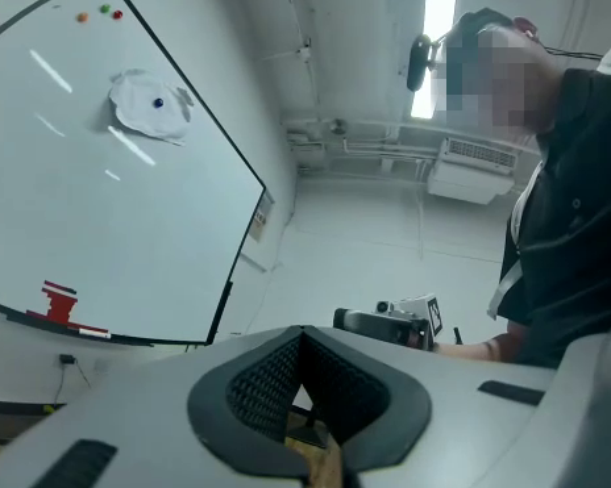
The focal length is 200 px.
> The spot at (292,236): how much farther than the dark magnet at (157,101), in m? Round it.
2.1 m
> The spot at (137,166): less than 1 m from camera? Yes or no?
yes
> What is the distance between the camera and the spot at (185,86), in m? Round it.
0.5 m
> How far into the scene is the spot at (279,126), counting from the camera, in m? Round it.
2.1 m
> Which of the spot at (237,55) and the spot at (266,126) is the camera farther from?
the spot at (266,126)
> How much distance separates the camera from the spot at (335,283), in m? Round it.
2.2 m
